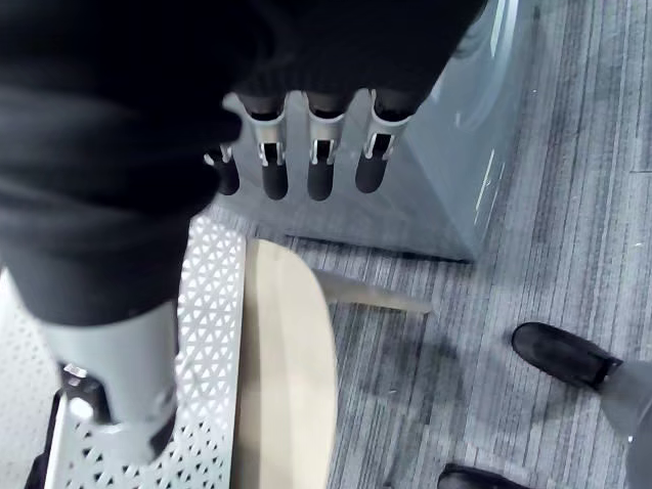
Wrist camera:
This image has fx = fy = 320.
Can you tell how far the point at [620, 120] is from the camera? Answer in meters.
About 0.554 m.

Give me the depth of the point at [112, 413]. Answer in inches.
Its depth is about 2.6 in.

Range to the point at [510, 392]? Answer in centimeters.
Its depth is about 53.0 cm.

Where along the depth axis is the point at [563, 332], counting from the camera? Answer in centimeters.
49.4 cm or so.

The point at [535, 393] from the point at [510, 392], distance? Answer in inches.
I get 1.4 in.

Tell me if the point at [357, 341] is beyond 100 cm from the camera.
no

